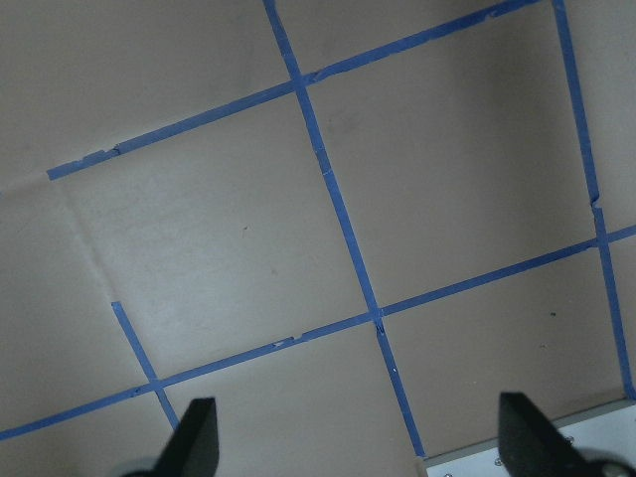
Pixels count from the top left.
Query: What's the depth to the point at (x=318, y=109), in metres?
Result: 0.426
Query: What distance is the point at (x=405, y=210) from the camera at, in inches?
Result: 17.8
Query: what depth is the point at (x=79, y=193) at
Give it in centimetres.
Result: 44.4
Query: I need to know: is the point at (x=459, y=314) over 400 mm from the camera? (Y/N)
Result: Y.
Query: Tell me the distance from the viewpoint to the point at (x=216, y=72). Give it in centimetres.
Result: 41.6
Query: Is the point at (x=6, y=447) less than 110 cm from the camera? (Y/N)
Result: Y.
